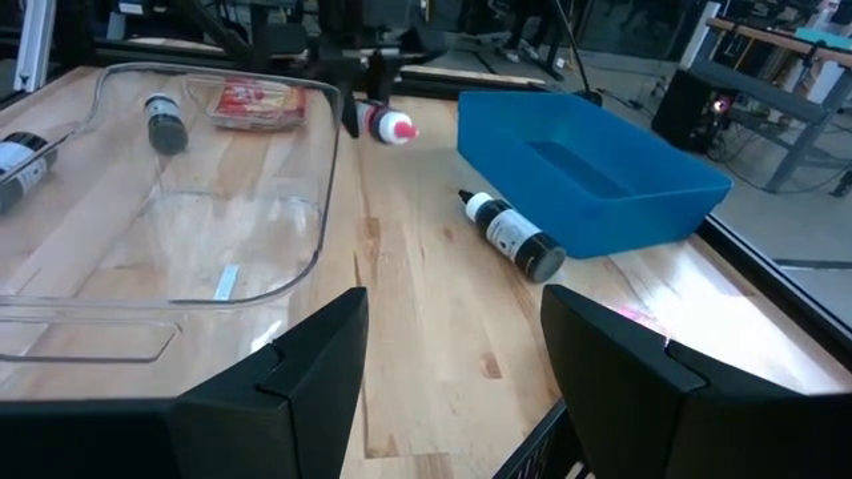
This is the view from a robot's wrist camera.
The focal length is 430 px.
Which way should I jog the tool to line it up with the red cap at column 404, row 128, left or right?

My answer: left.

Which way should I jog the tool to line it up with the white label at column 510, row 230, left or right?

My answer: right.

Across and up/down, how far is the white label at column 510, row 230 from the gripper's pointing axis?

Shift 6.0 cm to the right and 6.5 cm down.

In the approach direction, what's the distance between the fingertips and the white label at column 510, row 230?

23.8 cm or so.

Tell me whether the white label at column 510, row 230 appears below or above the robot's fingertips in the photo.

In the photo, the white label at column 510, row 230 is above the robot's fingertips.

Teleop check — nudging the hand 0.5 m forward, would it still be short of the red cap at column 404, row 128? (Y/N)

N

